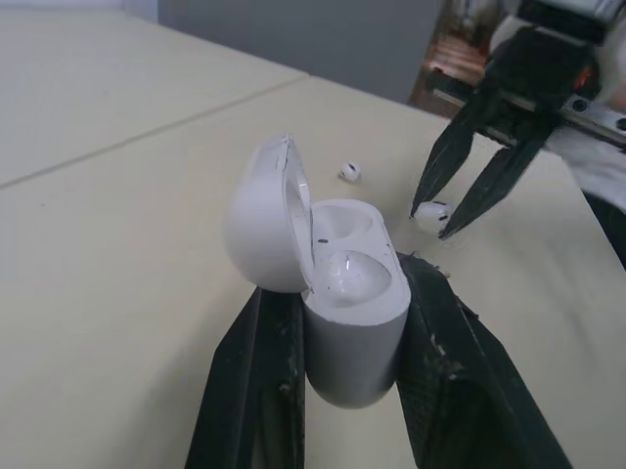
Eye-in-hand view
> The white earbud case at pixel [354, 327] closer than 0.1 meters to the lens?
yes
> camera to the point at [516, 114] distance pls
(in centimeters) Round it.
Somewhere near 17 centimeters.
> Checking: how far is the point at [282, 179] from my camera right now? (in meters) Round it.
Approximately 0.07 meters.
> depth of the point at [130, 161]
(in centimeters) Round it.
27 centimeters, roughly.
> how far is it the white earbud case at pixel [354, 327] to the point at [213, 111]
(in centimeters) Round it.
Estimated: 36 centimeters.
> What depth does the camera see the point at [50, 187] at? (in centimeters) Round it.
I'd estimate 22 centimeters.
